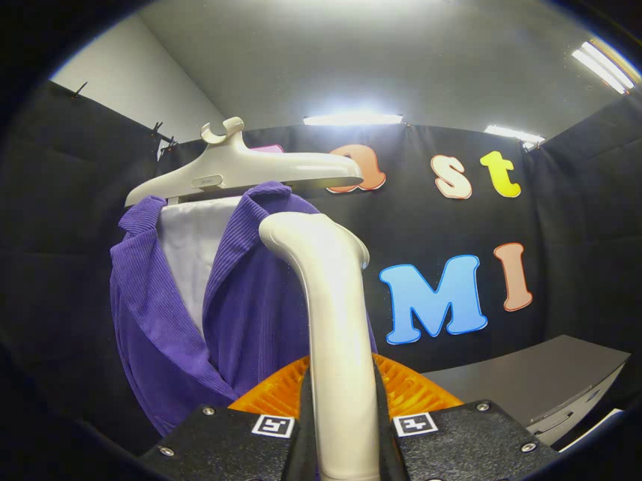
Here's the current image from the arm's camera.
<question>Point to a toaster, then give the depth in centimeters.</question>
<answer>I don't see the toaster anywhere in the frame.</answer>
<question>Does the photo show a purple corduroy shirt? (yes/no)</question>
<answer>Yes</answer>
